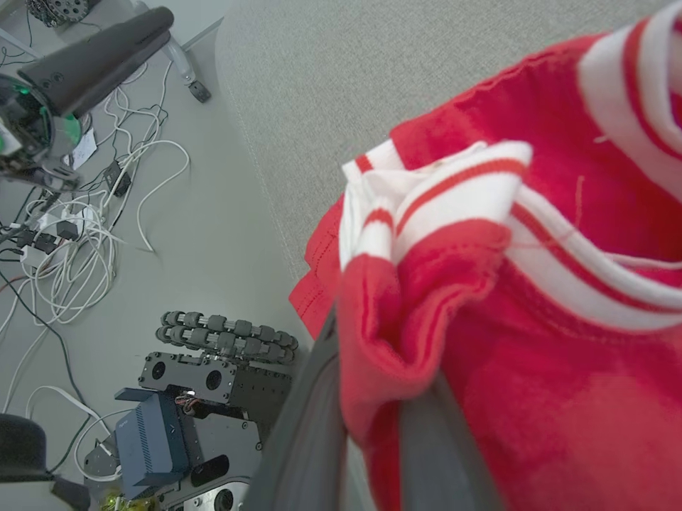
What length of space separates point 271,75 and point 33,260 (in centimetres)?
97.5

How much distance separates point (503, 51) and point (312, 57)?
171 mm

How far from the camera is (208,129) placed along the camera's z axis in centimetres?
88.4

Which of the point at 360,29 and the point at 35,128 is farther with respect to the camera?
the point at 360,29

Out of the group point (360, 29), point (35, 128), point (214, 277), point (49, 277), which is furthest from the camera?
point (49, 277)

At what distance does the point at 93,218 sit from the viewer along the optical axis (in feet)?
3.001

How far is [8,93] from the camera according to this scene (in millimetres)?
163

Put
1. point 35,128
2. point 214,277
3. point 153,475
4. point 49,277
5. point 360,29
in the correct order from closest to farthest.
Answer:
point 35,128 < point 360,29 < point 153,475 < point 214,277 < point 49,277

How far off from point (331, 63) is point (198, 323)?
31.6 cm

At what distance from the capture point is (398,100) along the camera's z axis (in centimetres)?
23.1

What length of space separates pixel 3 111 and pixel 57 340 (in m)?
0.849

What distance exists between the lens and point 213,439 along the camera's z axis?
1.387ft

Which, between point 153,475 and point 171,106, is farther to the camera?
point 171,106

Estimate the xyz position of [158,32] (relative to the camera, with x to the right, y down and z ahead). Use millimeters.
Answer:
(-99, -122, 192)

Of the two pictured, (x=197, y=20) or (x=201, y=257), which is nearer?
(x=201, y=257)

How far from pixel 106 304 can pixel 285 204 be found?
0.691 m

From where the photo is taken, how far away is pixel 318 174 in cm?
25.7

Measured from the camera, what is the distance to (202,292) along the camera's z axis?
0.669 m

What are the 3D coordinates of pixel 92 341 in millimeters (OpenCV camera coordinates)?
(-519, 179, 750)

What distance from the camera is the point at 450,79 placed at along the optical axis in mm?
213

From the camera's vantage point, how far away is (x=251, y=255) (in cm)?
65.8

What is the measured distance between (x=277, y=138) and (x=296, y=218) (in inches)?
3.51

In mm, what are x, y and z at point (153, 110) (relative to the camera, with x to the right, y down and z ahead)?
(-554, -429, 1050)
